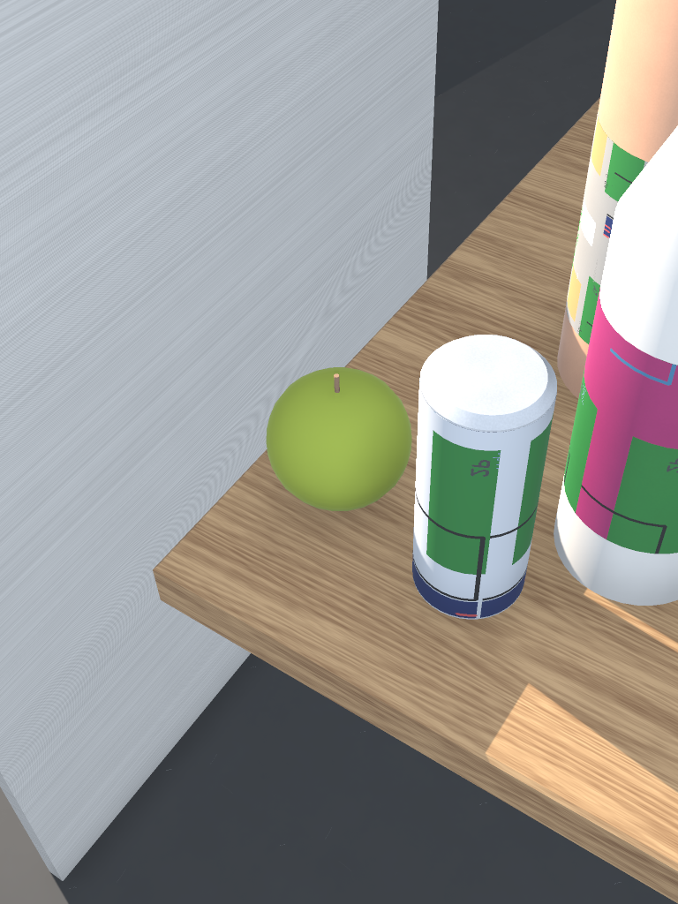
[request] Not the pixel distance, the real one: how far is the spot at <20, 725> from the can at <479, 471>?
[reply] about 73.4 centimeters
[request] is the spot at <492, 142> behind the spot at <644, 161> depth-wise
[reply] yep
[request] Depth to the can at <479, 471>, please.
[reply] about 42.1 centimeters
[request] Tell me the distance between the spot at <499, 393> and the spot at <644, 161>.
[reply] about 14.3 centimeters
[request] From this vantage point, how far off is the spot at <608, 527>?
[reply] about 47.4 centimeters
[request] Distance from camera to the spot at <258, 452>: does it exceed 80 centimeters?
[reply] yep
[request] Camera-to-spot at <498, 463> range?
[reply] about 41.8 centimeters
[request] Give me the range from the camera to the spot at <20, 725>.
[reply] about 101.6 centimeters
